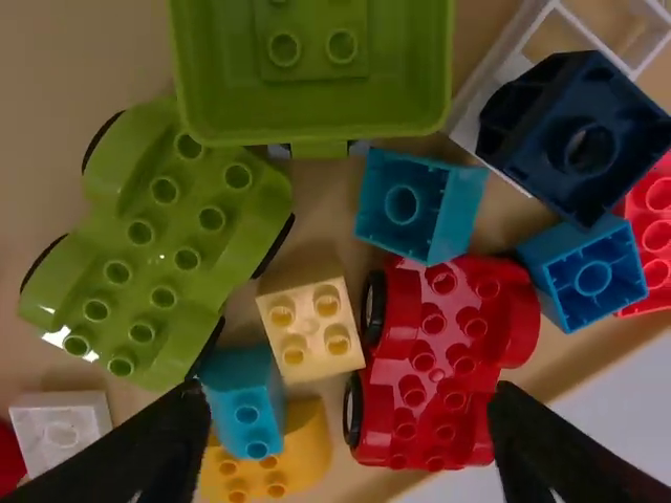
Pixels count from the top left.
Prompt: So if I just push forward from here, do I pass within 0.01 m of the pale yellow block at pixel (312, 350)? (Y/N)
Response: N

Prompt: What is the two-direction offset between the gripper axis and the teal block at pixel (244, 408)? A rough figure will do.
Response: left by 0.04 m and down by 0.04 m

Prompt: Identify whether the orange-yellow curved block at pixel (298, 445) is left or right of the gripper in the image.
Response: left

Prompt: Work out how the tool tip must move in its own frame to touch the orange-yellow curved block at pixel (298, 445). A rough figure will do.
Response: left by 0.02 m, down by 0.08 m and forward by 0.05 m

